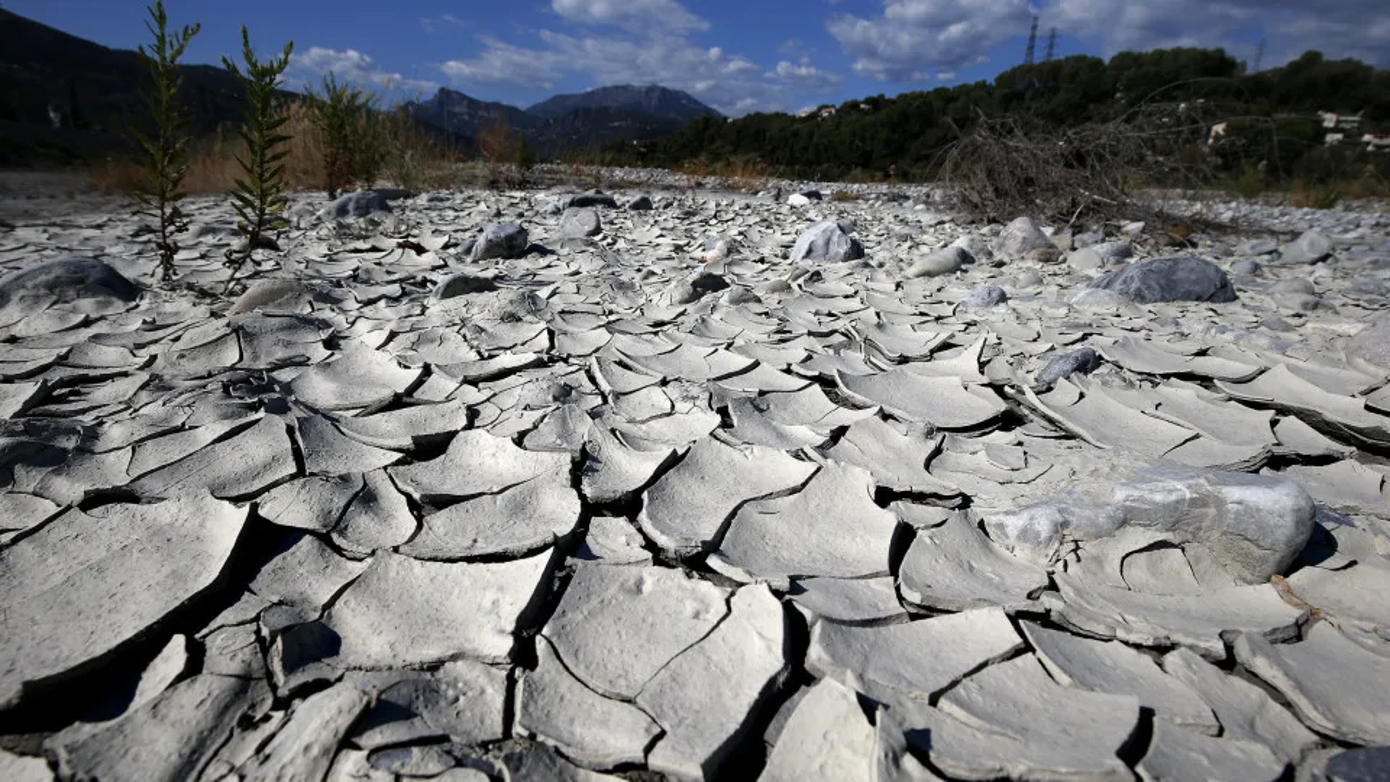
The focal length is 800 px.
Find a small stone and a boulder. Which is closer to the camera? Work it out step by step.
Small stone: pixel (1169, 281), depth: about 156.0 cm
Boulder: pixel (1173, 516), depth: about 75.1 cm
Depths: 75.1 < 156.0
Closer to the camera: boulder
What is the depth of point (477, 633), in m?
0.677
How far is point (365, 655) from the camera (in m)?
0.661
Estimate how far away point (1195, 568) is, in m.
0.741
